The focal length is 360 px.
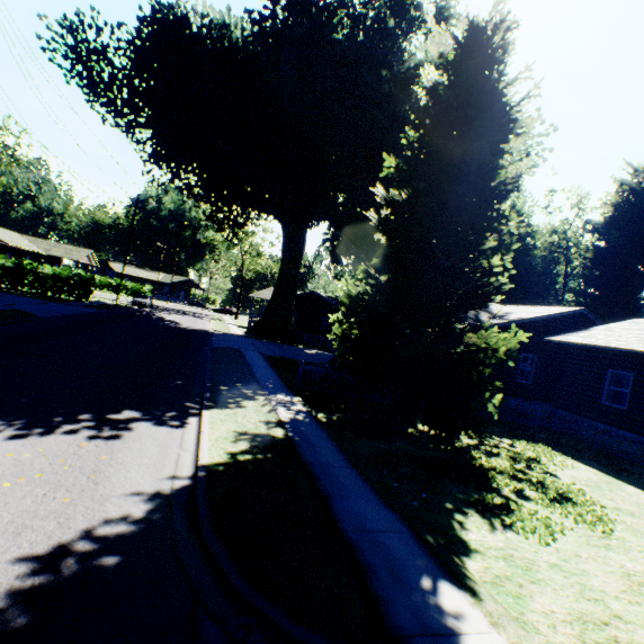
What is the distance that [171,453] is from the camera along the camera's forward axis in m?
6.80

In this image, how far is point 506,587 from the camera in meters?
5.01

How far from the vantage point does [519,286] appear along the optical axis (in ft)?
138

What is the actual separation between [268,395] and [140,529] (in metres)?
8.09

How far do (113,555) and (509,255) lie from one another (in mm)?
11070

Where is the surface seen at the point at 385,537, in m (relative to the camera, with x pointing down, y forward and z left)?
(3.18, 5.37, -0.93)

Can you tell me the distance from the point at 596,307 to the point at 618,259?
5091 mm

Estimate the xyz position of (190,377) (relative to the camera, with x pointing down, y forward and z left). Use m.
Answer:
(2.07, 13.22, 4.88)

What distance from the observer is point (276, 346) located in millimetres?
31969

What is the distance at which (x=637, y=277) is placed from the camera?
34.7m

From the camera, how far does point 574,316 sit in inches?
835

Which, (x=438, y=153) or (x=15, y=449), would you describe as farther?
(x=438, y=153)

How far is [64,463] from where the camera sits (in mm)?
5610

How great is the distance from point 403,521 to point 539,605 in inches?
76.2

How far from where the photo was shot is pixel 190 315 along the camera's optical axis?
4960 cm

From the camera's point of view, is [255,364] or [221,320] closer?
[255,364]

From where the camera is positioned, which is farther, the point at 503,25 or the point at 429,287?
the point at 503,25

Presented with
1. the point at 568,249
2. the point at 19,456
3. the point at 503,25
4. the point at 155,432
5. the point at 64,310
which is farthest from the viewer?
the point at 568,249

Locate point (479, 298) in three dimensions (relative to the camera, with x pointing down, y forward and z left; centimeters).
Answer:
(-68, 1083, -465)

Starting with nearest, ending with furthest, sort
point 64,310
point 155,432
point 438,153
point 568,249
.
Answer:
1. point 155,432
2. point 438,153
3. point 64,310
4. point 568,249

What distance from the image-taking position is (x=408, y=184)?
11356 millimetres

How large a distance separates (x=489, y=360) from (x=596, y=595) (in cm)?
597

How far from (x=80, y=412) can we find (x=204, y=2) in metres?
45.5
